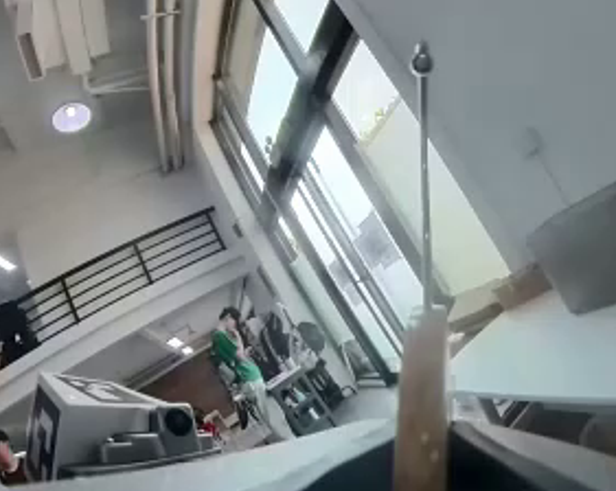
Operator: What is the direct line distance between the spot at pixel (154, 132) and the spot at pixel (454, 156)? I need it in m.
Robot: 5.40
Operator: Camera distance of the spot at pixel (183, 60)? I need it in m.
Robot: 4.22
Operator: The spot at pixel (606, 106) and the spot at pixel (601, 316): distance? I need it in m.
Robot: 0.66
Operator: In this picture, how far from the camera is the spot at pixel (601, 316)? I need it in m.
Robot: 0.54
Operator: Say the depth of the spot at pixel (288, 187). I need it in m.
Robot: 3.59
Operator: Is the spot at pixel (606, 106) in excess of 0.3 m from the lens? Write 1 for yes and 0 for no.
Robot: 1
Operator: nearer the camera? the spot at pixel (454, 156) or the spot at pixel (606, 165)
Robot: spot at pixel (606, 165)
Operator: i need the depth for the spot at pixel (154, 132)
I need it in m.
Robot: 5.43
